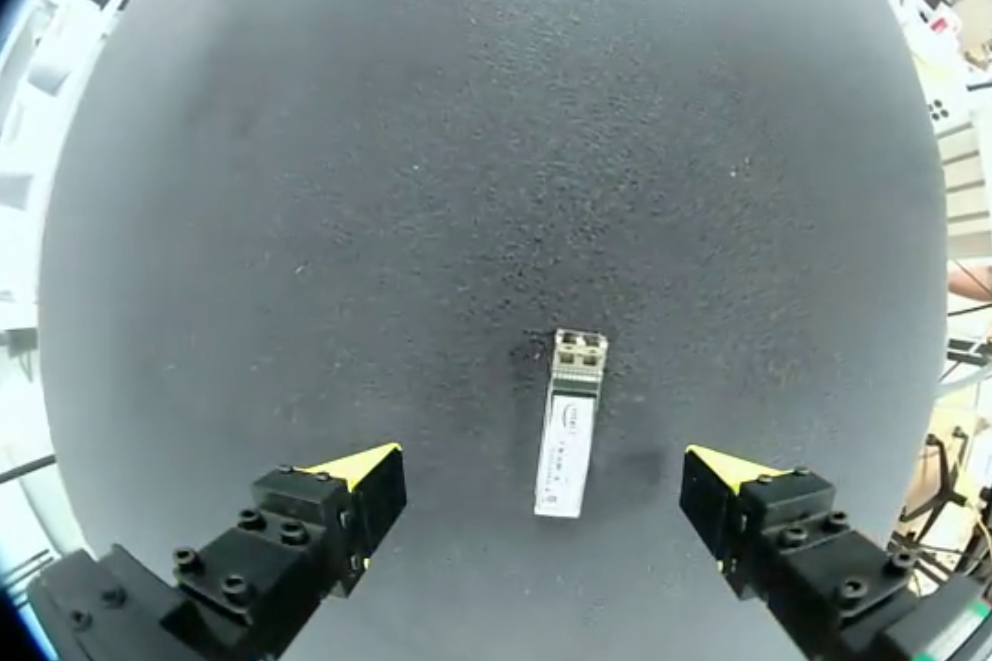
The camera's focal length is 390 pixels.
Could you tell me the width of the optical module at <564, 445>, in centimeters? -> 1.3cm
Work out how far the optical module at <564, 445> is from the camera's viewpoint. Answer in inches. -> 3.8in
